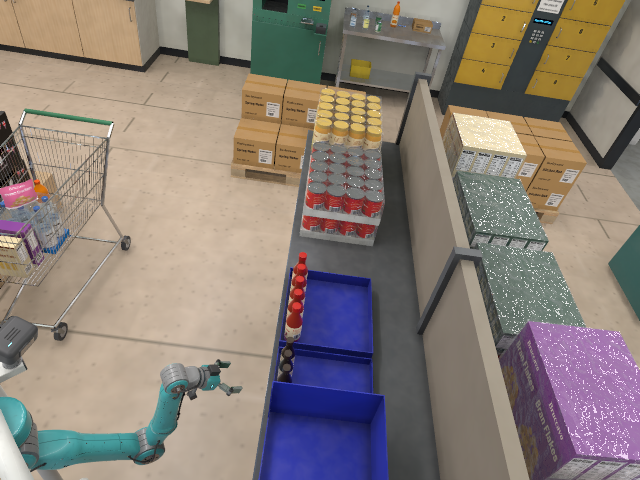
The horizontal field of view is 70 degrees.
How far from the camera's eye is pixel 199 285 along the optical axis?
11.152ft

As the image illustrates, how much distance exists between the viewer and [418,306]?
1.686 meters

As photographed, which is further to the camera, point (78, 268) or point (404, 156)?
point (78, 268)

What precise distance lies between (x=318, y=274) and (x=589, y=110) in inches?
226.42

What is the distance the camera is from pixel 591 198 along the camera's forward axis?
499.9 centimetres

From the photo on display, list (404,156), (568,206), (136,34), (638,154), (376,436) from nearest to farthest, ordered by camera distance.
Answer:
(376,436), (404,156), (568,206), (136,34), (638,154)

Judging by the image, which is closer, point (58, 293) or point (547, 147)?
point (58, 293)

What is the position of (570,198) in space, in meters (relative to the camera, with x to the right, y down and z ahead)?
(2.698, -0.447, 4.942)

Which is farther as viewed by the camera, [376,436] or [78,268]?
[78,268]

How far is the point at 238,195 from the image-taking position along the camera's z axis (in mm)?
4219

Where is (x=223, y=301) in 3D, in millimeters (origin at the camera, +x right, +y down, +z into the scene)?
(-699, 445, 3323)

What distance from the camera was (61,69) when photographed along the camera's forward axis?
548.3 cm

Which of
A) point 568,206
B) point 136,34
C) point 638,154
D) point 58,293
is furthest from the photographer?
point 638,154

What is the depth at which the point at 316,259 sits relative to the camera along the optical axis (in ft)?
5.873

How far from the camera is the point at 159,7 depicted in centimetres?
576.6

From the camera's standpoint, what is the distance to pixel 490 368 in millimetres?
1074

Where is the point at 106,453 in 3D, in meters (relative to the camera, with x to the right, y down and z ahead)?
(-0.685, 0.685, 1.473)

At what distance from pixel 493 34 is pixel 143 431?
212.70 inches

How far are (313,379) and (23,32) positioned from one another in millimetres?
6022

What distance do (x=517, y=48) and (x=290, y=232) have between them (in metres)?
3.622

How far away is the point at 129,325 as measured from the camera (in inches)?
120.99

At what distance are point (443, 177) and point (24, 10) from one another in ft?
18.898

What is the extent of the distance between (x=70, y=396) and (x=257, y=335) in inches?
45.66
